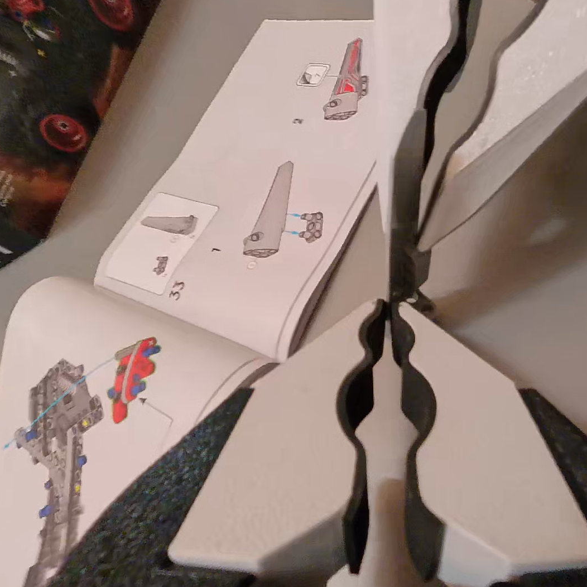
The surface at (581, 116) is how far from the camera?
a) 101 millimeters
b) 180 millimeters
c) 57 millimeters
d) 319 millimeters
b)

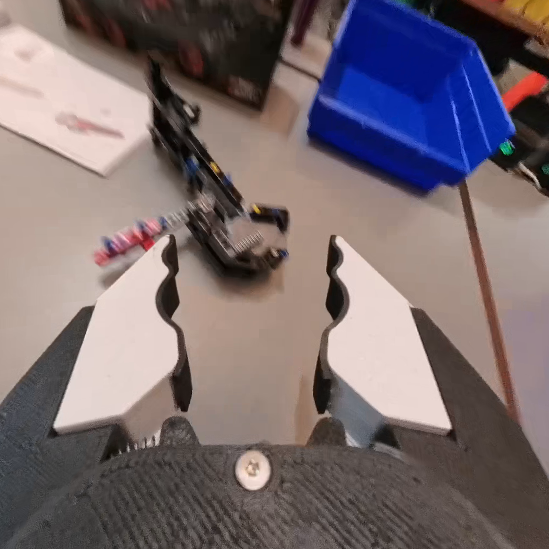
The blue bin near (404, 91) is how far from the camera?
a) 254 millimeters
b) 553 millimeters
b)

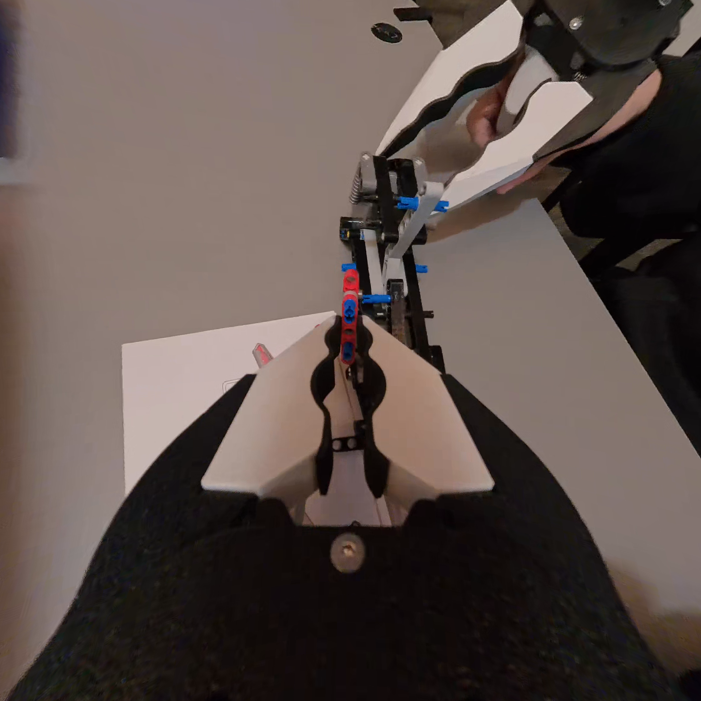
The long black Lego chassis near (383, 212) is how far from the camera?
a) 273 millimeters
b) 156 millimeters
b)

